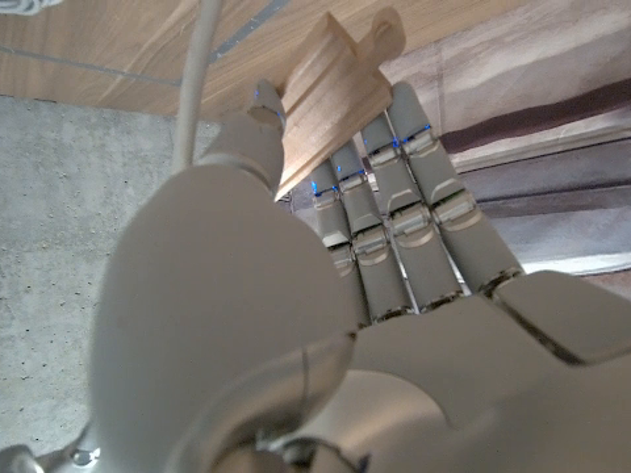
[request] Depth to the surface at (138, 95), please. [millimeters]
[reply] 645
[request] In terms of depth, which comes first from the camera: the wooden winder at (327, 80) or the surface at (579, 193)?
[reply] wooden winder at (327, 80)
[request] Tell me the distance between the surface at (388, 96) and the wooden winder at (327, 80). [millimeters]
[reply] 25
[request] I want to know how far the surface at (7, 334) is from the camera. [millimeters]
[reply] 620
